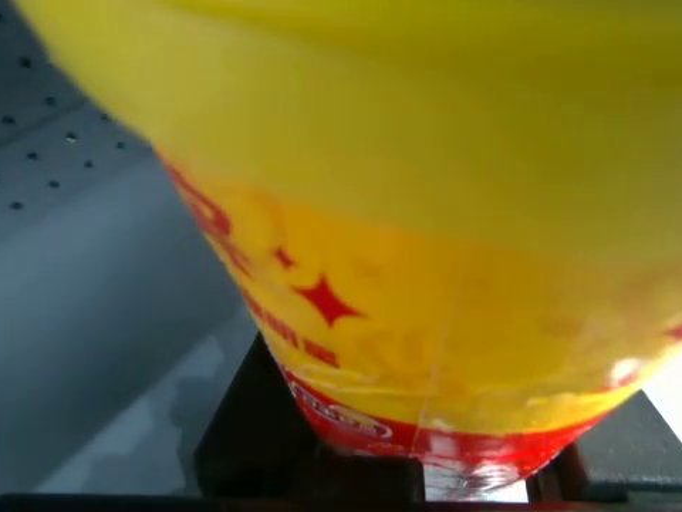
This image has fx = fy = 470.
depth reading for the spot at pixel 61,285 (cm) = 28.5
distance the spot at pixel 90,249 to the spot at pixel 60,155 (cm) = 6.1
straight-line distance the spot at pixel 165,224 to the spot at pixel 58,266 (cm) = 6.5
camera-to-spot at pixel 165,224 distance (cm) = 31.4
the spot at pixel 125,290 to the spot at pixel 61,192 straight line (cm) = 8.6
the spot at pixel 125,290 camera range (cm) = 28.4
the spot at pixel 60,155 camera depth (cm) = 30.3
